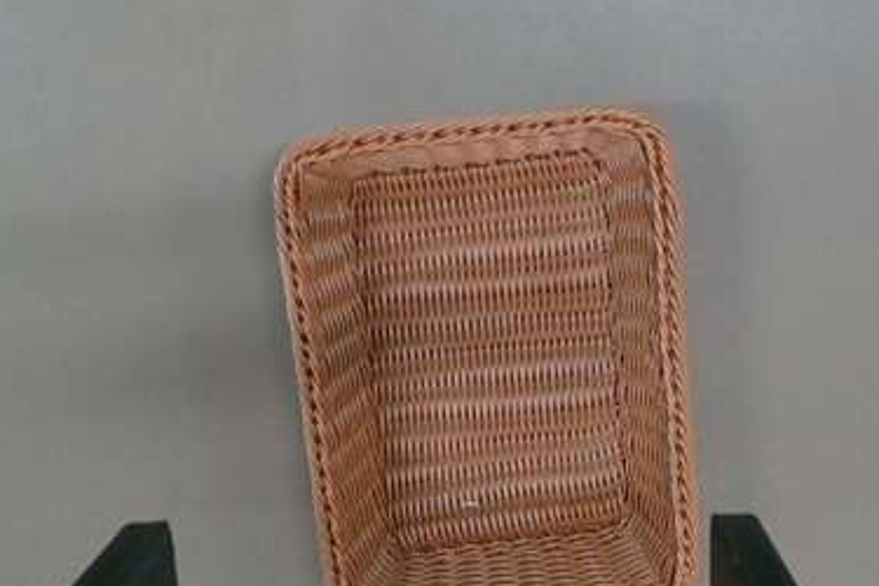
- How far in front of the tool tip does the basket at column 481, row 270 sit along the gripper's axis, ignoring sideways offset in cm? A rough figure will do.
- 44 cm
